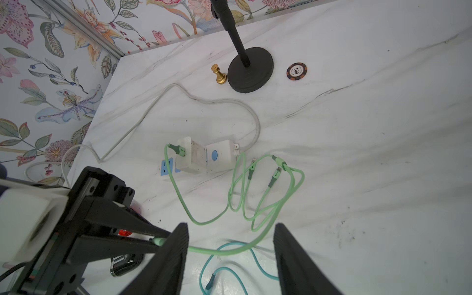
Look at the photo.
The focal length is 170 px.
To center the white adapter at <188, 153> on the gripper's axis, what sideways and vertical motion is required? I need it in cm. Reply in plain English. The alignment correction needed for the white adapter at <188, 153> in the gripper's own frame is 7.5cm left and 5.8cm down.
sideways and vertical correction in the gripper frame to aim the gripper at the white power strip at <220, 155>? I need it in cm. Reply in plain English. The sideways and vertical offset from the gripper's axis to the white power strip at <220, 155> is 2.3cm left and 8.1cm down.
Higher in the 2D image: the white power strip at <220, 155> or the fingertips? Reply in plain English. In the 2D image, the white power strip at <220, 155> appears higher than the fingertips.
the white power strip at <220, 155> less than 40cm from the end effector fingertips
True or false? True
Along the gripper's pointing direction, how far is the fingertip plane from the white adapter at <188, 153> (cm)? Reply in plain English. Measured along the approach axis, the fingertips are short of the white adapter at <188, 153> by 18.7cm.
